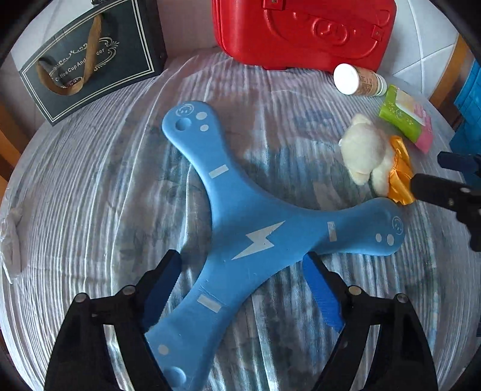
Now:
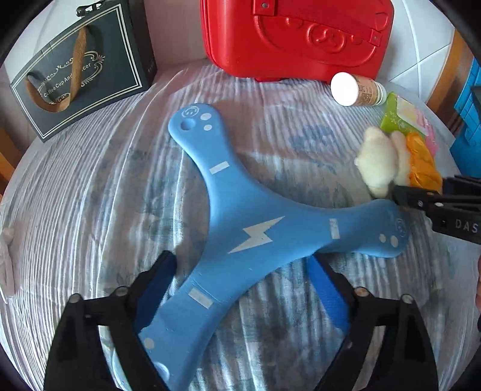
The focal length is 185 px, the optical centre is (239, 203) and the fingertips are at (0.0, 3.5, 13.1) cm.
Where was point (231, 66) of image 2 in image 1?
[240, 54]
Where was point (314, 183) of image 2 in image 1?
[313, 156]
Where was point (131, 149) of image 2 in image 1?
[148, 125]
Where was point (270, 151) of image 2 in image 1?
[275, 128]
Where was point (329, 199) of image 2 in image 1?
[326, 172]
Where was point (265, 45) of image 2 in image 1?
[273, 36]
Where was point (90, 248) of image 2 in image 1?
[106, 215]
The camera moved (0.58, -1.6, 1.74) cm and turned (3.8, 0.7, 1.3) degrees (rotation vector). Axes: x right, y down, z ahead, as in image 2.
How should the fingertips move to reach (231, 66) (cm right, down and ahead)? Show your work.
Match in image 1: (240, 54)
Lens distortion: too large to triangulate
Depth ≈ 18.2 cm
Right of the camera ≈ -1.0 cm
Down from the camera ≈ -17.0 cm
Offset = (right, down, depth) − fingertips = (-1.0, -17.0, 18.2) − (0.0, 3.5, 13.1) = (-1.0, -20.5, 5.1) cm
Between the fingers? no
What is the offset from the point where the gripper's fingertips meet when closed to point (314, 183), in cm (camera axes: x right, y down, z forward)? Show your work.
Match in image 1: (313, 156)
Lens distortion: too large to triangulate
Depth ≈ 14.0 cm
Right of the camera ≈ 6.1 cm
Down from the camera ≈ -1.6 cm
Offset = (right, down, depth) − fingertips = (6.1, -1.6, 14.0) − (0.0, 3.5, 13.1) = (6.1, -5.1, 0.9) cm
Between the fingers? no
